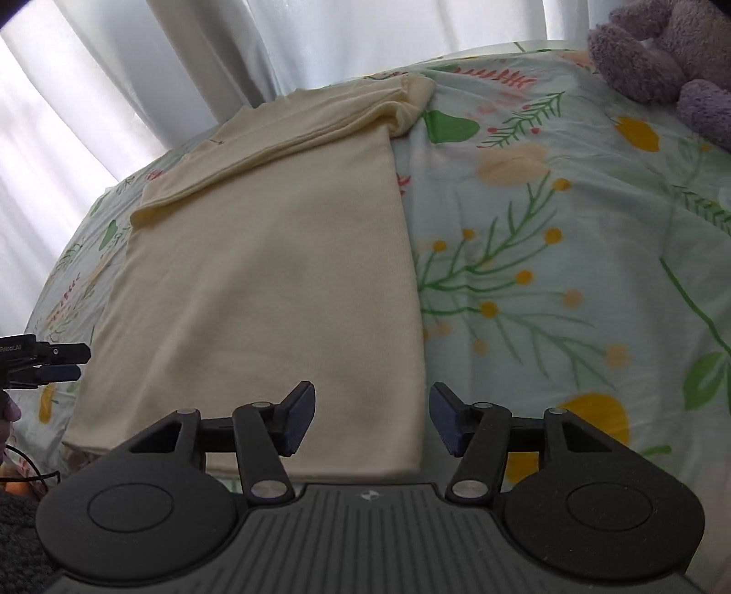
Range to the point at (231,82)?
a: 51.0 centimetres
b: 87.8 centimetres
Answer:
a: 51.0 centimetres
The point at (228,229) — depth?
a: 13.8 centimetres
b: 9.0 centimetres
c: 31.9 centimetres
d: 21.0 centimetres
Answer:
c: 31.9 centimetres
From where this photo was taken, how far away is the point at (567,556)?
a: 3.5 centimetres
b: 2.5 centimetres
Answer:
a: 3.5 centimetres
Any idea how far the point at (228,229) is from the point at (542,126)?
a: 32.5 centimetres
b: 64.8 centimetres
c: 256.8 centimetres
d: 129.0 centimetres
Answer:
a: 32.5 centimetres
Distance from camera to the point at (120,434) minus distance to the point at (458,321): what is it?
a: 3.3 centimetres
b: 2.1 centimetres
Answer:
a: 3.3 centimetres
